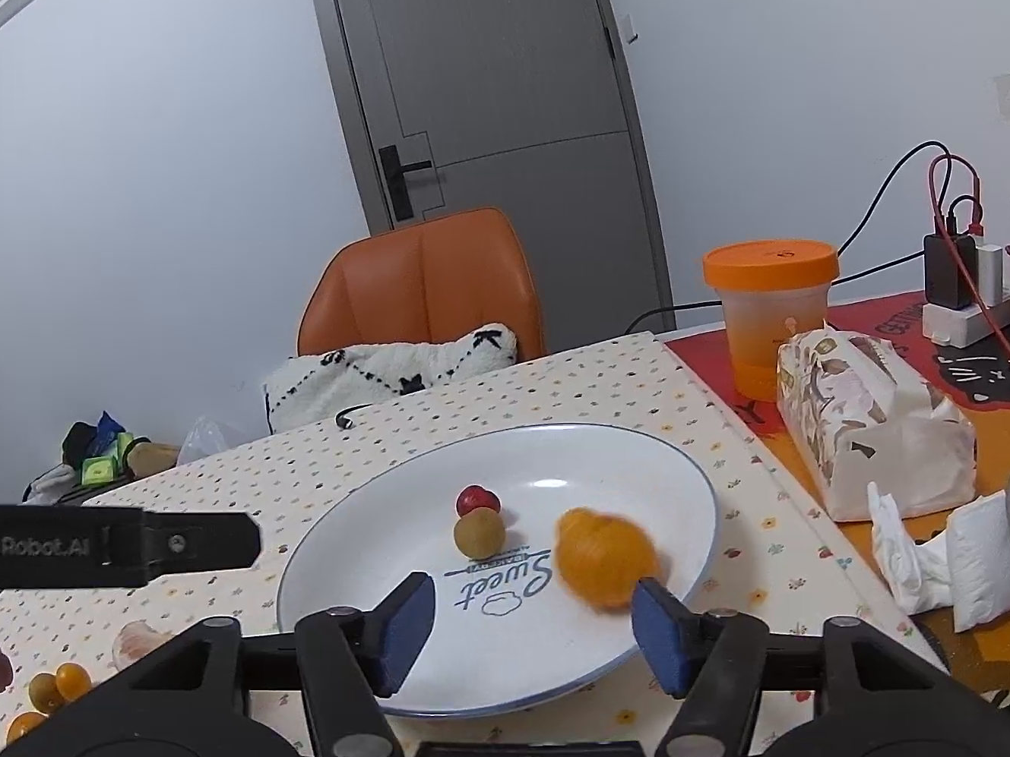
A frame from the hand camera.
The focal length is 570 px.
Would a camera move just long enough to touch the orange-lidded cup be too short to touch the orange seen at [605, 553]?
No

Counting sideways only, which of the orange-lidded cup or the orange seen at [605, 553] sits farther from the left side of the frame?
The orange-lidded cup

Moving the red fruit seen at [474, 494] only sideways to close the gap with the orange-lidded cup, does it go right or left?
Right

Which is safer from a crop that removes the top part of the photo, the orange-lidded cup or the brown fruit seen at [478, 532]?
The brown fruit

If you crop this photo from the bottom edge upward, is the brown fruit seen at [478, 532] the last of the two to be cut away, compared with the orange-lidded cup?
No

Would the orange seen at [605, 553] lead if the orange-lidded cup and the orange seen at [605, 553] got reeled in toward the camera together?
Yes

